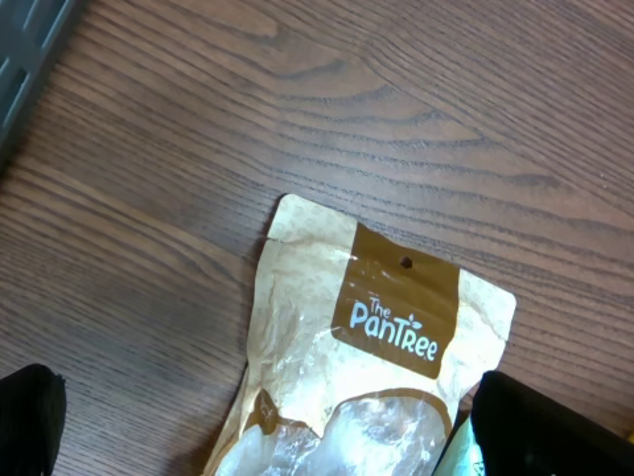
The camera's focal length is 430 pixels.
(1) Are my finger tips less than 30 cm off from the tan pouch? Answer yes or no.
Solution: yes
